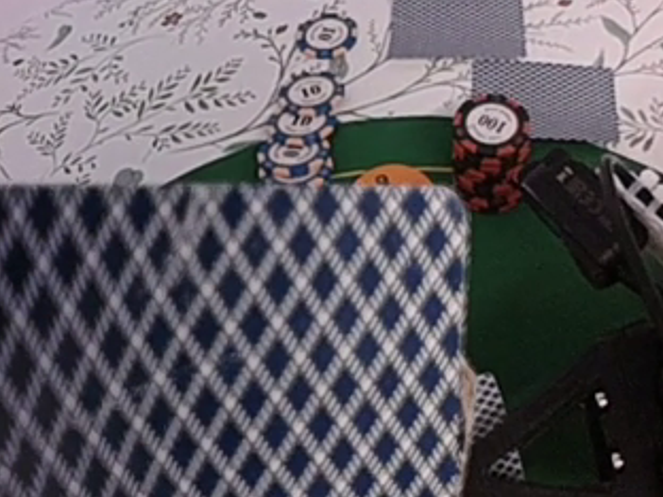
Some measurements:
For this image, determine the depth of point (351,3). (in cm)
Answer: 46.0 centimeters.
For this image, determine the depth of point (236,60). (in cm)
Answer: 45.1 centimeters.
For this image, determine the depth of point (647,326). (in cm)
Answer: 22.3 centimeters.
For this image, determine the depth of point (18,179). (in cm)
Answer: 43.3 centimeters.
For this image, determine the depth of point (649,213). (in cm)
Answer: 24.4 centimeters.
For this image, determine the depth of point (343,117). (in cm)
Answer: 41.3 centimeters.
